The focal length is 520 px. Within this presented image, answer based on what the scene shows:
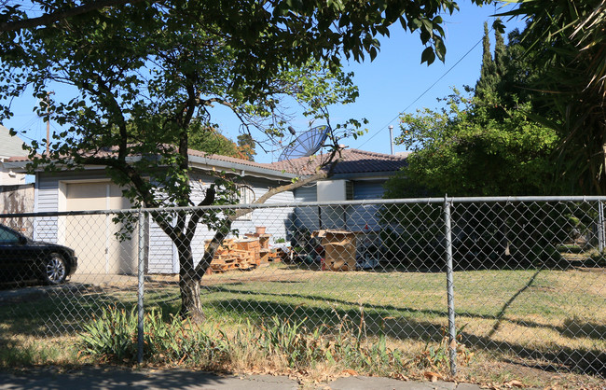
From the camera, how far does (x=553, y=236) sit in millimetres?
13672

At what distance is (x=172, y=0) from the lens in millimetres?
6543

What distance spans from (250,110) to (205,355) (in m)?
4.52

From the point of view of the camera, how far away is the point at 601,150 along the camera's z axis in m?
4.98

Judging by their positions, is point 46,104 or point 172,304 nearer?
point 46,104

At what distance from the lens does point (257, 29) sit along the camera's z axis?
6.32m

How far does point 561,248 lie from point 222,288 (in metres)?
12.0

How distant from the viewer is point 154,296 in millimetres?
10094

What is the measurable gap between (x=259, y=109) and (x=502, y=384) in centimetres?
573

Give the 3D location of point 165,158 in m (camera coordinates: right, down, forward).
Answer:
(-1.81, -0.48, 6.82)

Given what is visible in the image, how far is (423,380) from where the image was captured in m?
4.61

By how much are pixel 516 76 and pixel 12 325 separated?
55.0ft

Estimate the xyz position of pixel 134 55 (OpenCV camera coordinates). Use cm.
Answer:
(-239, -198, 736)

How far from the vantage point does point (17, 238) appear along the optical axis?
36.1 ft

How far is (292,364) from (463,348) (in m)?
1.63

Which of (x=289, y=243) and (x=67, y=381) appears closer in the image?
(x=67, y=381)

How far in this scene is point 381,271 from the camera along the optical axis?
546 inches

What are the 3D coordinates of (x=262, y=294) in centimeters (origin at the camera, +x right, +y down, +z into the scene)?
(-79, 194, 1012)

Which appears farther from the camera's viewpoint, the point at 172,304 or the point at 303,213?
the point at 303,213

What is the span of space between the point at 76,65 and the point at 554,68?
599 cm

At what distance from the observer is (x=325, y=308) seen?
849 centimetres

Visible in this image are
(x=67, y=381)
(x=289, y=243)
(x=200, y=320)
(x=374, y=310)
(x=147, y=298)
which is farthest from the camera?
(x=289, y=243)

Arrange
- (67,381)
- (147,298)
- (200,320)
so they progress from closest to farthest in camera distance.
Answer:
(67,381) → (200,320) → (147,298)
